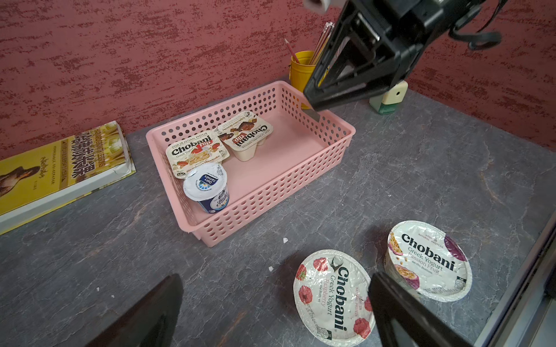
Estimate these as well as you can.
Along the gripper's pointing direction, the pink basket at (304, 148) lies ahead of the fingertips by 373 mm.
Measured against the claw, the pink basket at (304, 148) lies right.
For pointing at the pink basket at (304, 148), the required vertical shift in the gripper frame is down.
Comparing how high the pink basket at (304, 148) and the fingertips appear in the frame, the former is higher.
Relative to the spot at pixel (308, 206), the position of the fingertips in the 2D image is lower.
